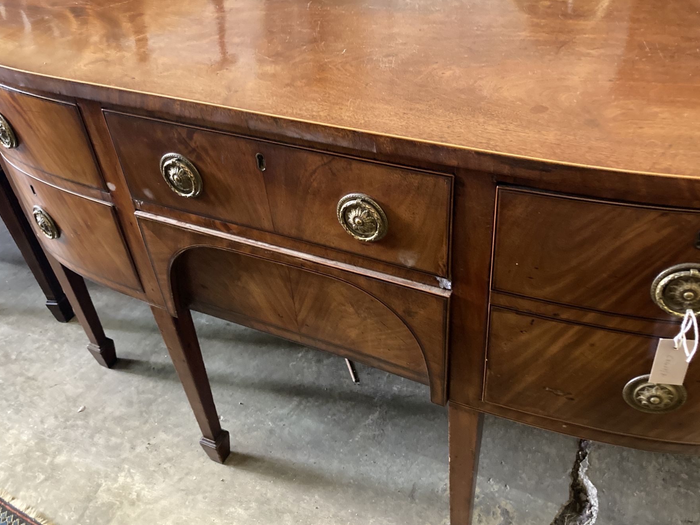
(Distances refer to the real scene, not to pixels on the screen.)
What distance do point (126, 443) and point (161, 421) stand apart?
8 centimetres

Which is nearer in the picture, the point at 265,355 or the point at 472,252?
the point at 472,252

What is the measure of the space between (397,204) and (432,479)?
69 cm

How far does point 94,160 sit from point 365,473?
0.71m

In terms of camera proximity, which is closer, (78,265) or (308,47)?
(308,47)

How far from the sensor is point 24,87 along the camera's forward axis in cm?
78

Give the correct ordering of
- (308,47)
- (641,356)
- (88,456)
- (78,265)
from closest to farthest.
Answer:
(641,356), (308,47), (78,265), (88,456)

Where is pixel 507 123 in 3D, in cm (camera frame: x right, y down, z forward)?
(14, -13, 57)

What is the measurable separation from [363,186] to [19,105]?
0.50 metres

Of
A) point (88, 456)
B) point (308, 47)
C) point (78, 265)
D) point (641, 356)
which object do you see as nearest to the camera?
point (641, 356)

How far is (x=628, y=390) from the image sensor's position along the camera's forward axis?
640mm

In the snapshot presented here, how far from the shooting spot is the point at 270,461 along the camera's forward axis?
119 centimetres

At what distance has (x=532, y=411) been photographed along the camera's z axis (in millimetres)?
718

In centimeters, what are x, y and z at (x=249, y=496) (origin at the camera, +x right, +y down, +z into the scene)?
(-18, 42, 113)

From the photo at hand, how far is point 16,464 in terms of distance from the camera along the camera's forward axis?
3.99ft

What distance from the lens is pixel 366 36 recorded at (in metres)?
0.75

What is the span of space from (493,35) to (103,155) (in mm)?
499

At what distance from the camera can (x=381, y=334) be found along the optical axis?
80 centimetres

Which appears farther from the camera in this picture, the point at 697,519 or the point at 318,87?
the point at 697,519

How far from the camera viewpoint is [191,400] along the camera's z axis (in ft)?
3.67

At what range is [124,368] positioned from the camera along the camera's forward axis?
1411 millimetres

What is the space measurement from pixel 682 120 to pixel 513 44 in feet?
0.75

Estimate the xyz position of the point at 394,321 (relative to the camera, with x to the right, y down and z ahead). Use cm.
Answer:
(5, 7, 77)
